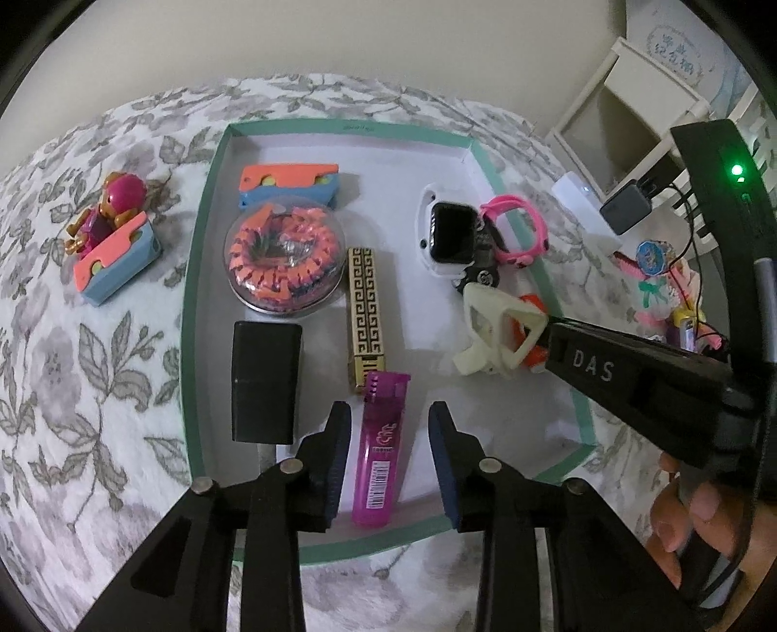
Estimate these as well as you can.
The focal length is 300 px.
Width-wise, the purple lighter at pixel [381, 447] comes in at 19 mm.
